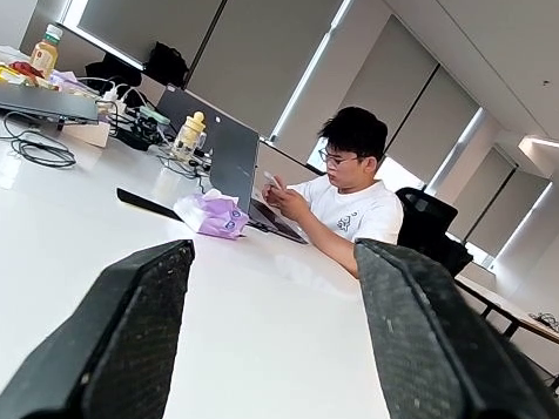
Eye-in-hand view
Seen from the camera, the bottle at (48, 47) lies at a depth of 104 centimetres.
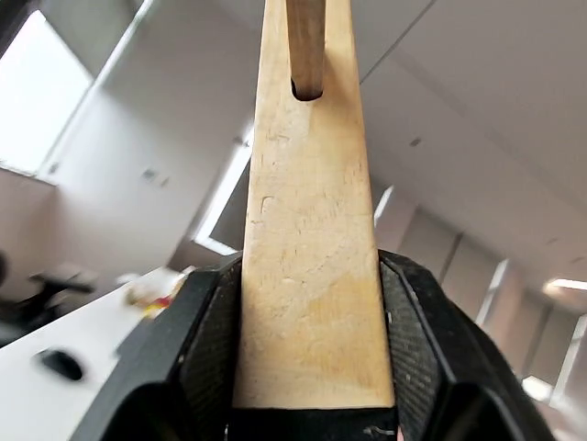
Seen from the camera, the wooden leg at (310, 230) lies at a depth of 8 centimetres.
